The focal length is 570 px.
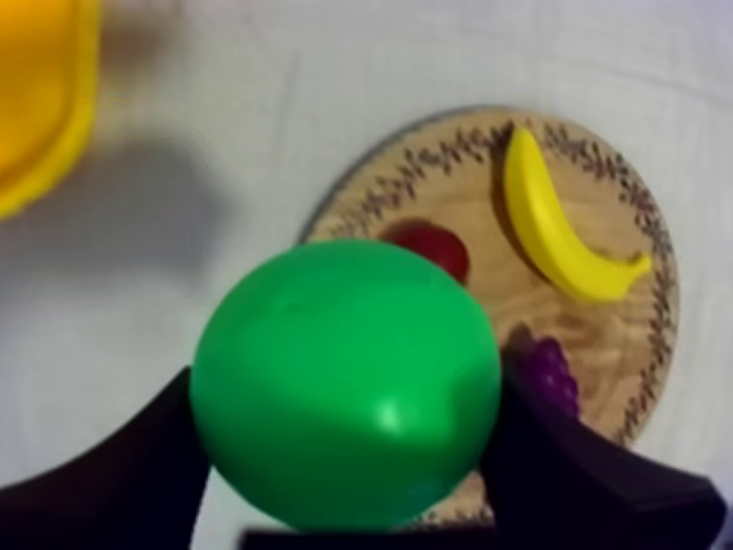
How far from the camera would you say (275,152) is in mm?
352

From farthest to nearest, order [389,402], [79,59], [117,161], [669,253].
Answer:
[669,253]
[117,161]
[79,59]
[389,402]

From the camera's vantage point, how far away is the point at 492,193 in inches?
14.72

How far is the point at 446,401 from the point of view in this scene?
0.105 meters

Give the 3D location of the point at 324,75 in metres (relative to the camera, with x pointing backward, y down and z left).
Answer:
(-0.350, -0.129, 0.026)

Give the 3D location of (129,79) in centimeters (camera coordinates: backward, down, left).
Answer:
(-32.3, -12.5, 15.0)

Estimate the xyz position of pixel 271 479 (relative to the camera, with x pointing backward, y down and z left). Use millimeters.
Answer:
(-103, 39, 18)

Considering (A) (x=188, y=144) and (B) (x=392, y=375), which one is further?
(A) (x=188, y=144)

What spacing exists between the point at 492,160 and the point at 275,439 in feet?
1.003

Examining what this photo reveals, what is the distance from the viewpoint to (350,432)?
9.8 cm

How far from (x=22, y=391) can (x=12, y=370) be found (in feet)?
0.053

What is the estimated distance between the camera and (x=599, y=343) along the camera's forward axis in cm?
40.9

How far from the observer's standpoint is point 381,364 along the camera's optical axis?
10.2cm

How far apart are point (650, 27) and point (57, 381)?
1.749 feet

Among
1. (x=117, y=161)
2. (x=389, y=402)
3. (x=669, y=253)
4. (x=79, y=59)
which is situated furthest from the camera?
(x=669, y=253)

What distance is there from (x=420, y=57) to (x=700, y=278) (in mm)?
305

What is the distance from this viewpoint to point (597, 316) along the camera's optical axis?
1.332 feet

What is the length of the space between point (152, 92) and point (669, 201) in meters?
0.401

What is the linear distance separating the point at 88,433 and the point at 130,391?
0.047 metres

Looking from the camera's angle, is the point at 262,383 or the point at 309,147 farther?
the point at 309,147

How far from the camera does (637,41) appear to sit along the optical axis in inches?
15.66

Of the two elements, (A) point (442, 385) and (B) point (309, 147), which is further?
(B) point (309, 147)

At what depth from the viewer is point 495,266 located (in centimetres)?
38.5
